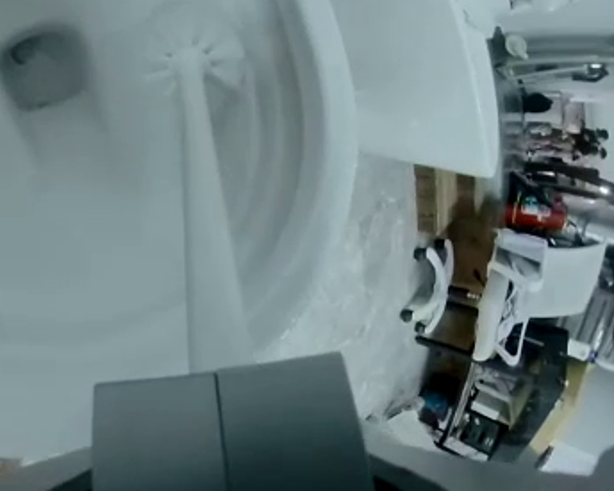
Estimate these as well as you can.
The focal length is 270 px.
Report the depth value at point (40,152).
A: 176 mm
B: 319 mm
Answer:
A
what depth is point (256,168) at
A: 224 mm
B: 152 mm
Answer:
A
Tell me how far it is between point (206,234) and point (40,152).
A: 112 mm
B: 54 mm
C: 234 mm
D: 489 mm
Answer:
C
